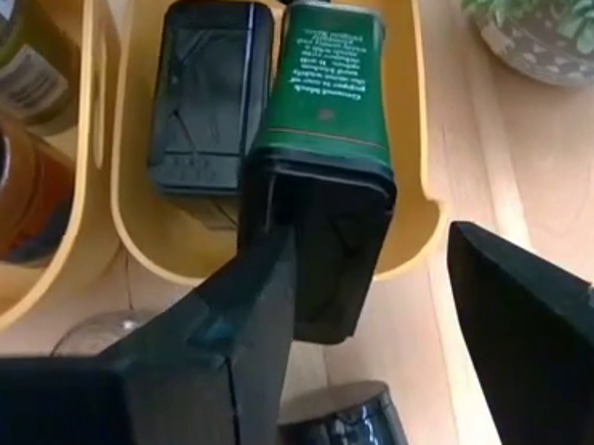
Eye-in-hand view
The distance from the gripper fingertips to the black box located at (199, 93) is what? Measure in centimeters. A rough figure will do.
7
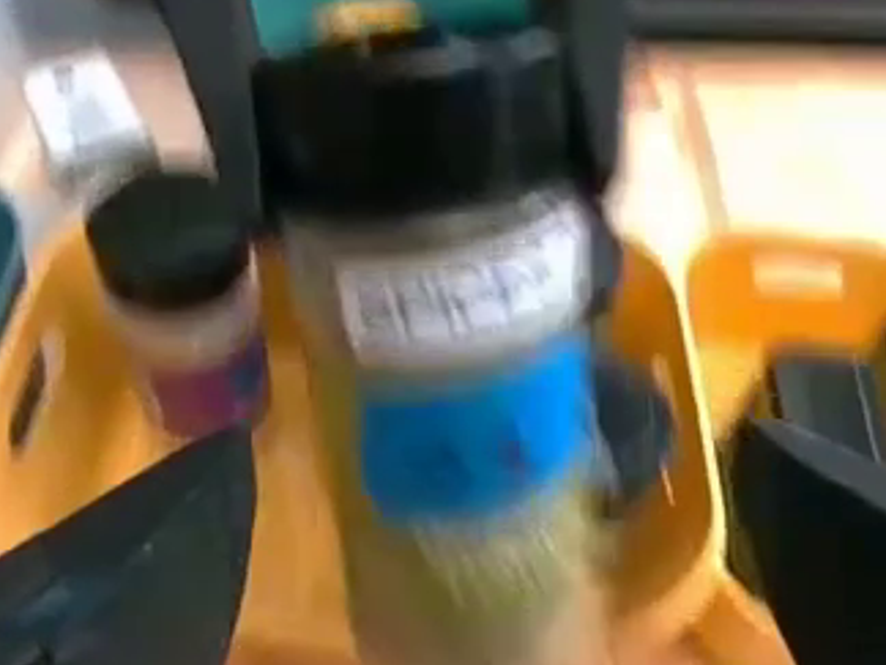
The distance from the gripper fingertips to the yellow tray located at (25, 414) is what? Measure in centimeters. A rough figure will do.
20
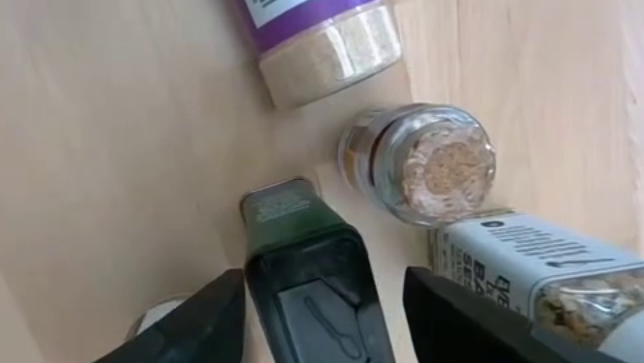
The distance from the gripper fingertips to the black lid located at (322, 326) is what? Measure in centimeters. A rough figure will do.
1
